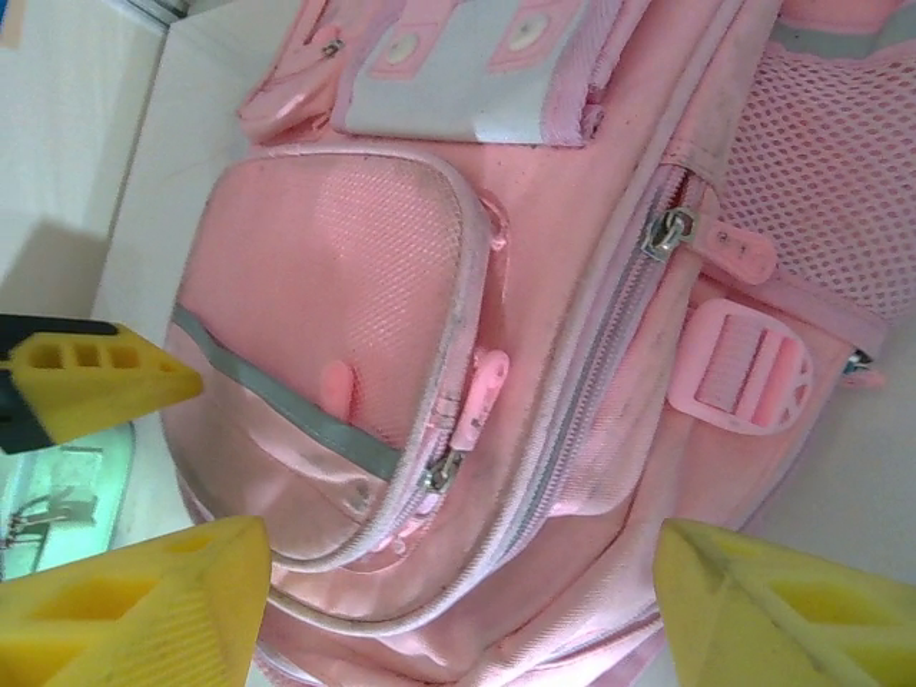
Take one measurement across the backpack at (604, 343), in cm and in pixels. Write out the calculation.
True span ~ 30.2 cm
Endpoints: (166, 343), (882, 343)
Span in pixels = 882 - 166 = 716 px
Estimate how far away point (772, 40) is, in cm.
16.2
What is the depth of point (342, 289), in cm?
19.8
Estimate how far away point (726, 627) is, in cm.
7.1
